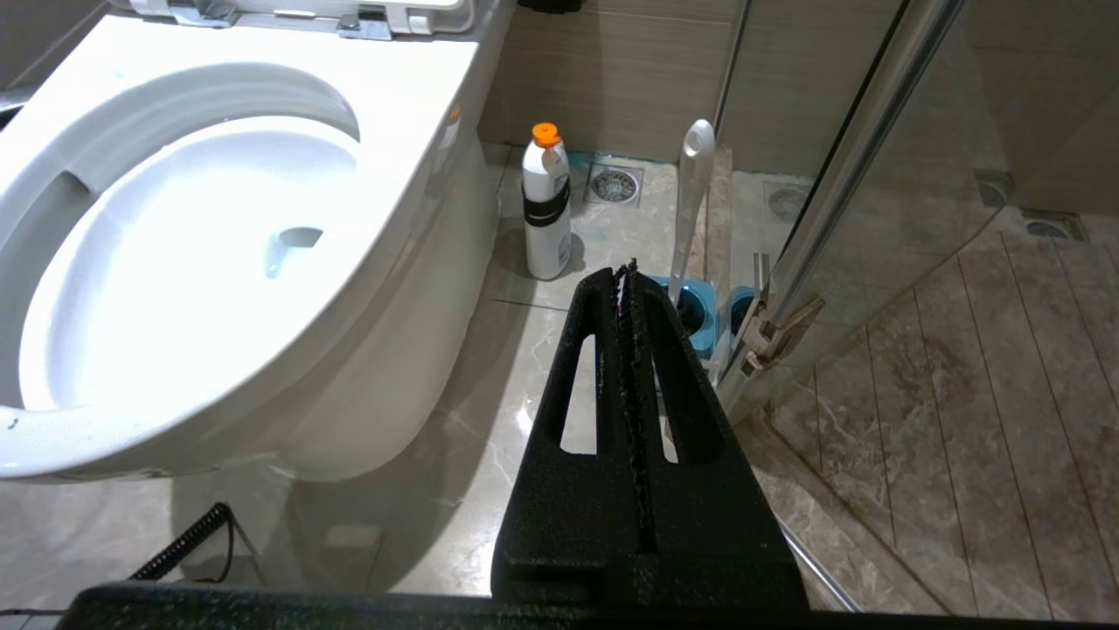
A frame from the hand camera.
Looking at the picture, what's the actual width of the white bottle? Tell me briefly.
My estimate is 6.4 centimeters.
